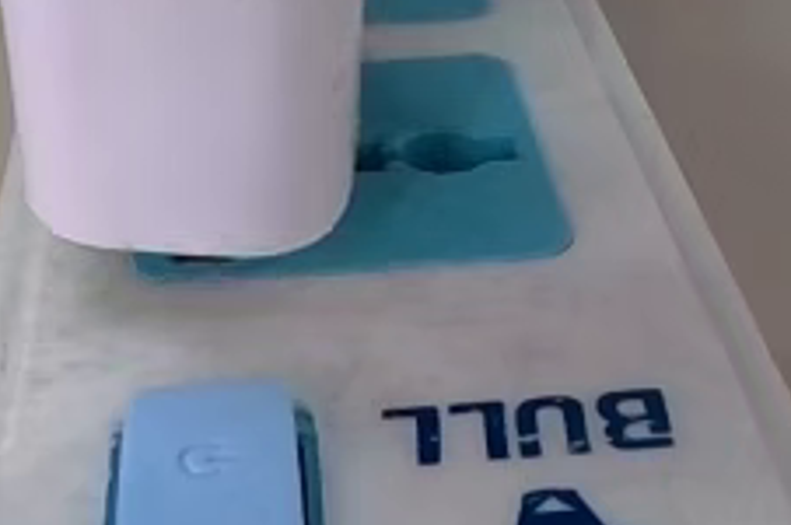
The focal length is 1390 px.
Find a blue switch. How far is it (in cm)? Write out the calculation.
Pixel: (211, 505)
Edges: (113, 509), (306, 509)
Size in the image = 306 - 113 = 193 px
True size ≈ 1.1 cm
Distance = focal length × true size / size in the image = 1390 × 1.1 / 193 = 7.9 cm
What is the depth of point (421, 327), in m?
0.090
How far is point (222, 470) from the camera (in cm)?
7.8
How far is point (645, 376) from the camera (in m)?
0.086
